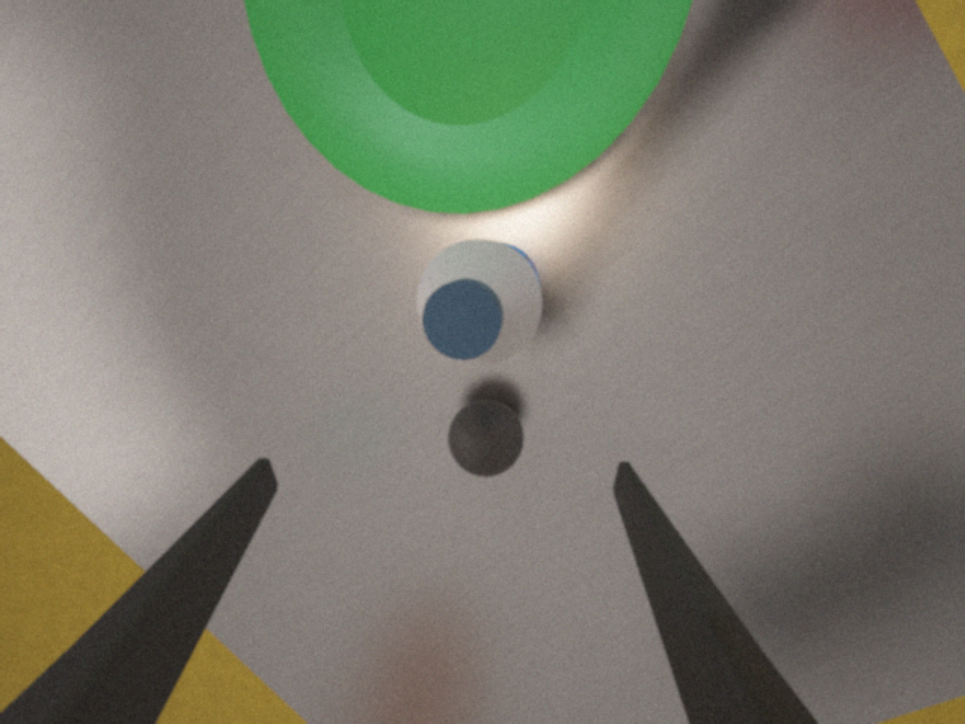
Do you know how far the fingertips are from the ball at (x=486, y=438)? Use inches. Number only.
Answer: 5.9
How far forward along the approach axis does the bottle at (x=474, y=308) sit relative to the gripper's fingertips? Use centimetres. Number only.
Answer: 5.0
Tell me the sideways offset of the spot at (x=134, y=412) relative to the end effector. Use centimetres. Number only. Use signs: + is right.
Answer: -31.1
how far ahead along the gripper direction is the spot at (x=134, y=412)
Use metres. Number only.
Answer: 0.207
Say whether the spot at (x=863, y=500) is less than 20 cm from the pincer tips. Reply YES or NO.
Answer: NO.
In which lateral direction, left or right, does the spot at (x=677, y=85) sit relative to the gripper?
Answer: right
